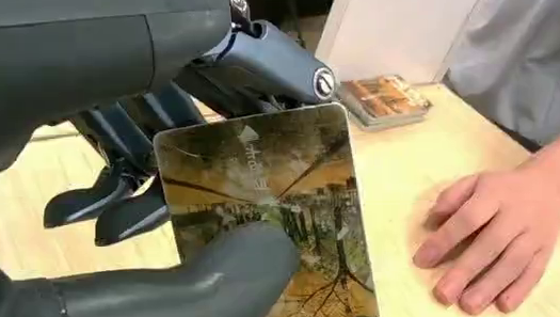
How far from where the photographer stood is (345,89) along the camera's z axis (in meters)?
0.386

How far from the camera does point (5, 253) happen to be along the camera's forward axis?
0.223 metres

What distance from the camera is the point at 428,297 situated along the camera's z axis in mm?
264

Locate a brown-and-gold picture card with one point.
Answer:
(325, 265)

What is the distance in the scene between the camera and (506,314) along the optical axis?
269 mm

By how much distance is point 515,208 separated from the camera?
0.911 feet

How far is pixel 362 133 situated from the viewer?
380 mm

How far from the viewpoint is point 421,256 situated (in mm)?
281

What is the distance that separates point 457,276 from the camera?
0.869 feet
